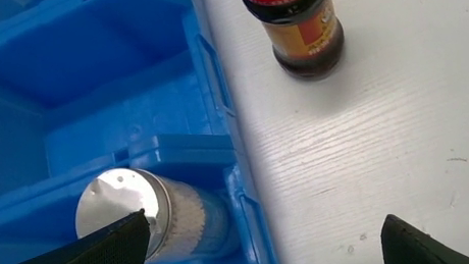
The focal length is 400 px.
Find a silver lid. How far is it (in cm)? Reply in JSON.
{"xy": [121, 192], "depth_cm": 23.1}
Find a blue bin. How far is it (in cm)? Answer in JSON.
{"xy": [90, 74], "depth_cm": 40.7}
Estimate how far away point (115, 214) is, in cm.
23.0
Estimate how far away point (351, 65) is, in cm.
37.2
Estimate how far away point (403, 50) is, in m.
0.363
